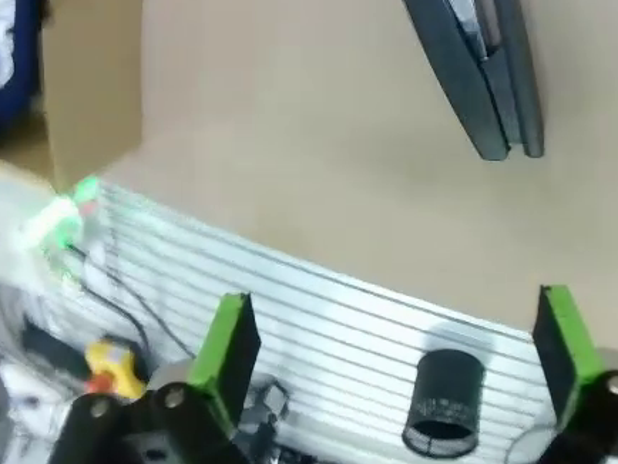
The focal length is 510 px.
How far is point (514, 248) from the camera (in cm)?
30.1
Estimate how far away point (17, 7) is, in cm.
27.2
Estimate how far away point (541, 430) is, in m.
0.558
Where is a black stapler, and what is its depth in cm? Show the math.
Pixel: (487, 77)
Edges: (428, 61), (526, 28)
Apparent span = sqrt((526 - 428)^2 + (61 - 28)^2) = 103 px
Actual span: about 4.9 cm
Distance = focal length * actual span / apparent span = 510 * 4.9 / 103 = 24.3 cm
